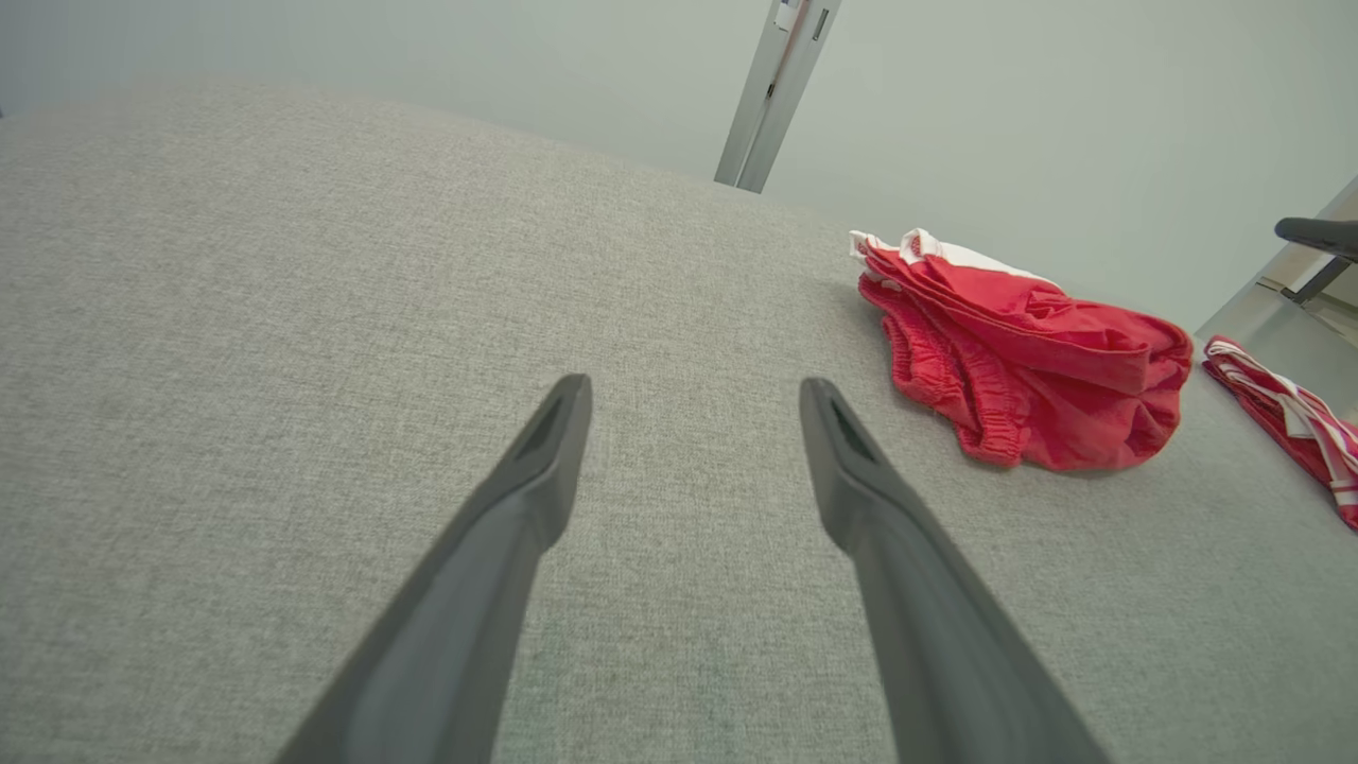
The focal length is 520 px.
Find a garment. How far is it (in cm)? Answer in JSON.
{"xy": [1048, 369], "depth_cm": 23.7}
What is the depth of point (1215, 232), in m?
0.852
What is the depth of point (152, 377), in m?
0.165
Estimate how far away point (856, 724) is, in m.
0.157
